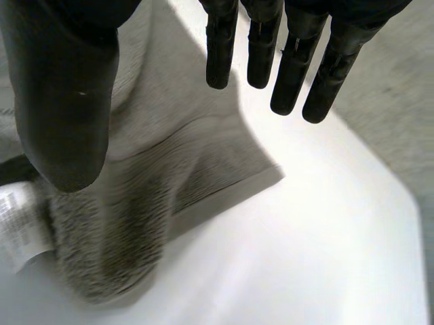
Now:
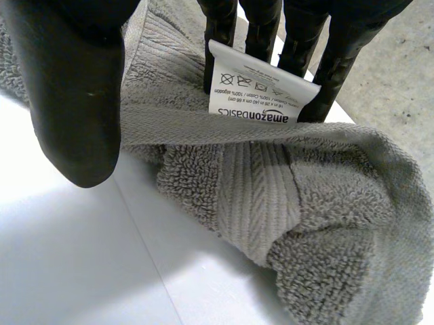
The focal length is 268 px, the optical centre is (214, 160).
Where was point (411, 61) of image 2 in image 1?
out of view
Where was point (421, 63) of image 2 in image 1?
out of view
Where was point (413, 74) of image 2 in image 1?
out of view
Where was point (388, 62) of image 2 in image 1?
out of view
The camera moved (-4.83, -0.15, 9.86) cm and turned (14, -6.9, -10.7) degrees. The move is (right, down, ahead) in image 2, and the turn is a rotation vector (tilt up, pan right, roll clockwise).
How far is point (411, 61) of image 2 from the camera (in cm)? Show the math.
In image 1: out of view, so can't triangulate
Depth by eye ~ 48.2 cm
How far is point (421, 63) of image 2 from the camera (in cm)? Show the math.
In image 1: out of view, so can't triangulate
Depth by eye ~ 47.2 cm
